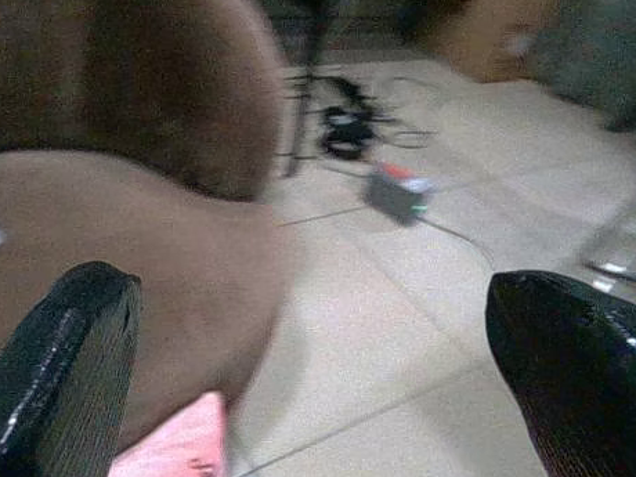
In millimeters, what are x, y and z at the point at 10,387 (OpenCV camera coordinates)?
(-34, 17, 59)

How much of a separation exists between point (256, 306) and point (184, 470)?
0.740ft

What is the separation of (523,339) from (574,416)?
0.054ft

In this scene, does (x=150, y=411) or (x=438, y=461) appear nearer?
(x=150, y=411)

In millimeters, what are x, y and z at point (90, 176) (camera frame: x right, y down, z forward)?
(-338, -92, 810)

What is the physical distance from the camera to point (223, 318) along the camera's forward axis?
671 millimetres

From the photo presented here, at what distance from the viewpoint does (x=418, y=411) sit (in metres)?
1.05

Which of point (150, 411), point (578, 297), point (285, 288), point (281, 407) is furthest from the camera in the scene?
point (281, 407)

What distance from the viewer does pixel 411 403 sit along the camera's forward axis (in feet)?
3.47

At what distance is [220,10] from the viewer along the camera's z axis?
2.566 ft

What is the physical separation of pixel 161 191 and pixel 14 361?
2.576ft

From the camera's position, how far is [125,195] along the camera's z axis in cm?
79.1

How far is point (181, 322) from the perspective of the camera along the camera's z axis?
25.17 inches

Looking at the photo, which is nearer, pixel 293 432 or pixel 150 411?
pixel 150 411

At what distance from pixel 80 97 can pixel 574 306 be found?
0.86 meters

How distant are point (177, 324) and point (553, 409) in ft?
1.93

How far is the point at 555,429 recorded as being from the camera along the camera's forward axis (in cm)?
8.5

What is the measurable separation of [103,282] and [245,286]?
643 millimetres

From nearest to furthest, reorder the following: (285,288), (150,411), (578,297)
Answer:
(578,297)
(150,411)
(285,288)

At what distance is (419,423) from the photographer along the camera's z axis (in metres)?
1.03

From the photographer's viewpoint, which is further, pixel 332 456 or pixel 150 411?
pixel 332 456

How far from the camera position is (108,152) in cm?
87.2

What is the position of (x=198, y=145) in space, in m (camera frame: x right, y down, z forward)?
(-0.176, -0.136, 0.814)
